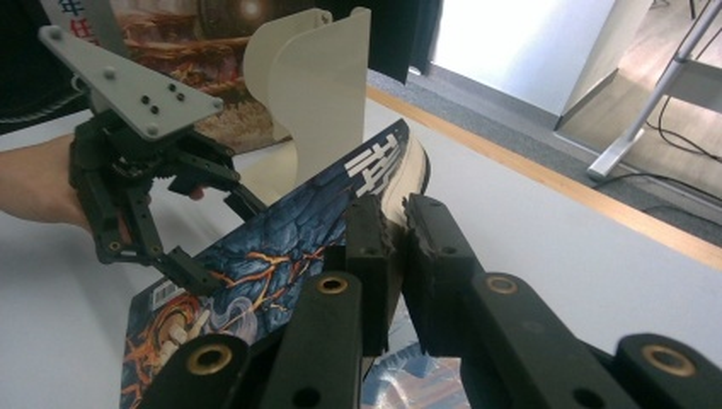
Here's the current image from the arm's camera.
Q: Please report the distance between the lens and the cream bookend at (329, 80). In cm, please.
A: about 34.1 cm
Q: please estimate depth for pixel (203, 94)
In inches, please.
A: about 9.1 in
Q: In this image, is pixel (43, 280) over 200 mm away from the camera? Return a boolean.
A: true
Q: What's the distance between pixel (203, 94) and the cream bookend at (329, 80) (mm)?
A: about 137 mm
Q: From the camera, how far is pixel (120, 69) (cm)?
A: about 20.1 cm
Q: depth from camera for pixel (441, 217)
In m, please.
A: about 0.093 m
